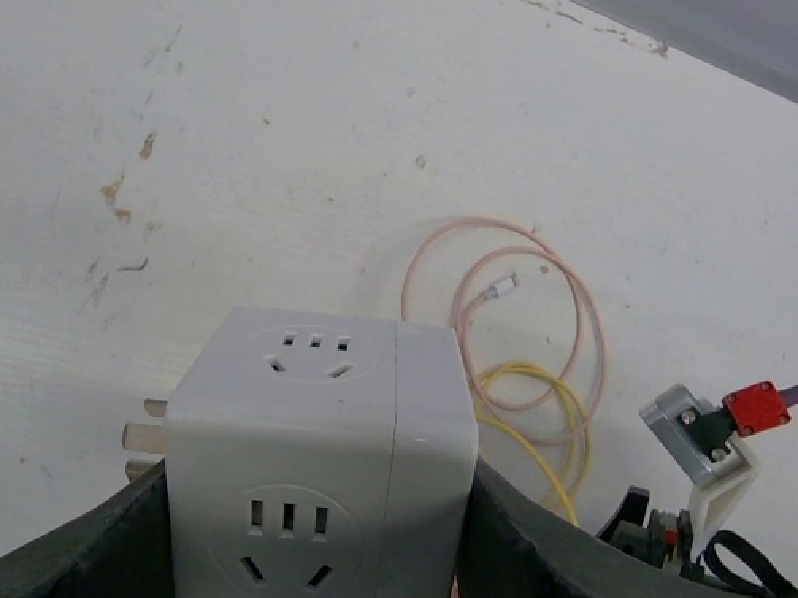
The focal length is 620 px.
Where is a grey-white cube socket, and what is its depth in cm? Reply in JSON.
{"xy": [321, 444], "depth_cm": 11.2}
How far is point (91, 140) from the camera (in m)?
0.321
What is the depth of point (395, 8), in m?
0.394
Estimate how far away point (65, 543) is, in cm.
9.3
